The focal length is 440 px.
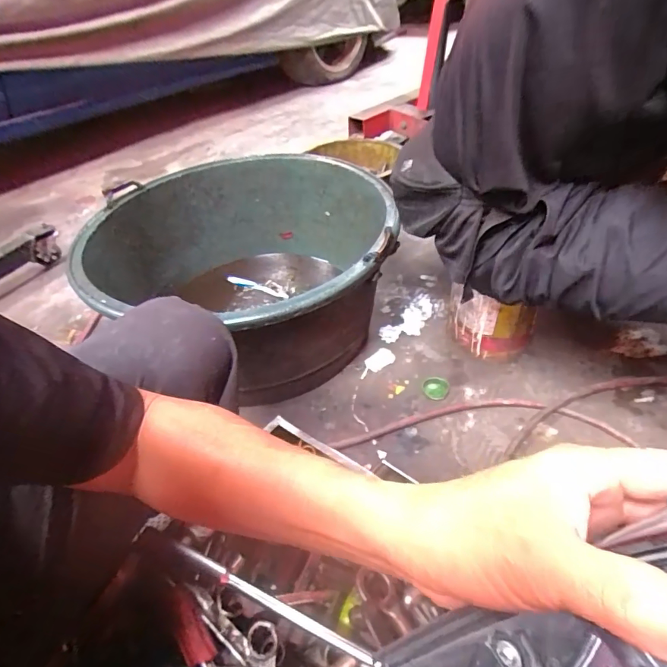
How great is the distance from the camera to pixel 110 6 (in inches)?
61.35

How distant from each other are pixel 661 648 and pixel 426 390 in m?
0.660

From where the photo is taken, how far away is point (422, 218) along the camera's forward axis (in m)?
0.667

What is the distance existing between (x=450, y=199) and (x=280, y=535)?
0.478 meters

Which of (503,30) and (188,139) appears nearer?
(503,30)

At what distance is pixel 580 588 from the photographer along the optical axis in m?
0.147

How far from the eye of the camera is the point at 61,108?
1569mm

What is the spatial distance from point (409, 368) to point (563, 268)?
14.29 inches

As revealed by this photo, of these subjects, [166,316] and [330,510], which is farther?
[166,316]

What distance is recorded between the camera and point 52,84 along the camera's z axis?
1543 millimetres

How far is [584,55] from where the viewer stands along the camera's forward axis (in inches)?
14.95

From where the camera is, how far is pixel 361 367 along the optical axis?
83.3 cm

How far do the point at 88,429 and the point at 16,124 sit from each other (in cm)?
179.2

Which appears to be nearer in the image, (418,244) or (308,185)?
(308,185)

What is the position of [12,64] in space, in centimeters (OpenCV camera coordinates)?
(-106.3, -89.2, 144.3)

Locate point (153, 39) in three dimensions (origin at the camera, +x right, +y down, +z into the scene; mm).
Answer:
(-699, -1142, 1695)

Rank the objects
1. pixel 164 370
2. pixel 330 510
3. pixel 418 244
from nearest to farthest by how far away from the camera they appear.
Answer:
1. pixel 330 510
2. pixel 164 370
3. pixel 418 244

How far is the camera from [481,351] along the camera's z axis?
2.699 ft

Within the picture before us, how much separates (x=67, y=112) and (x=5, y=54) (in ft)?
0.756

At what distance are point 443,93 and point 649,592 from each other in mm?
633

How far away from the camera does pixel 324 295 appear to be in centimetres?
60.9

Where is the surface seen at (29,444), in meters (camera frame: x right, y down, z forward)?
(-0.192, 0.070, 0.275)

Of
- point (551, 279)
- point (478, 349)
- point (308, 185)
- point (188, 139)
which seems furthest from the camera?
point (188, 139)
